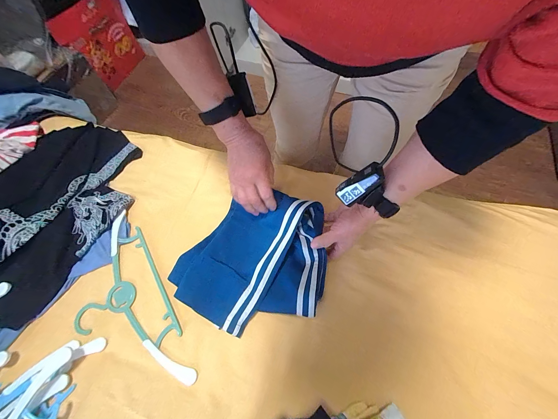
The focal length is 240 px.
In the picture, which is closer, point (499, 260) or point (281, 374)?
point (281, 374)

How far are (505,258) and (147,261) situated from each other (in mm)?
693

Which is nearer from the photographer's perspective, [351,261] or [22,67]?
[351,261]

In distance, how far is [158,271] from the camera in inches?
18.33

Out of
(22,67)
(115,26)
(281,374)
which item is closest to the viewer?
(281,374)

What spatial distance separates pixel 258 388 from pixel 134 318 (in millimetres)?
248

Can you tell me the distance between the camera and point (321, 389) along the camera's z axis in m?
0.374

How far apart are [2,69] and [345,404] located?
1173mm

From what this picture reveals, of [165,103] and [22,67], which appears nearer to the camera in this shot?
[22,67]

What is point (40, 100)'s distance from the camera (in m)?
0.688

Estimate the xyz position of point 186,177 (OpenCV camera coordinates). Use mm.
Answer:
(-220, -76, 583)

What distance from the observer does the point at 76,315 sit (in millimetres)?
460

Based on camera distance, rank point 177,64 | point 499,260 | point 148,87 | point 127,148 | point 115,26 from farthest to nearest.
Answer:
point 148,87 > point 115,26 > point 127,148 > point 499,260 > point 177,64

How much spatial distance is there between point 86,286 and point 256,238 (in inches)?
13.86

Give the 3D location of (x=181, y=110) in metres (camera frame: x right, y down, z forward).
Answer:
(-0.539, -0.544, 1.347)

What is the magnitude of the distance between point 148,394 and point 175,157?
19.10 inches

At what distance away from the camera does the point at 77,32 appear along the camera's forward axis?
47.64 inches

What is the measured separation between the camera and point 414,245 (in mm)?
470

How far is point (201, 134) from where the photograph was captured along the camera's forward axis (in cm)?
127.0

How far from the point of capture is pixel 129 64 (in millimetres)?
1513

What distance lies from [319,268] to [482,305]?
0.289 meters

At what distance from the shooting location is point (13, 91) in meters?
0.673

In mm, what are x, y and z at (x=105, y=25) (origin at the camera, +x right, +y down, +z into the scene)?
(-958, -1017, 1350)
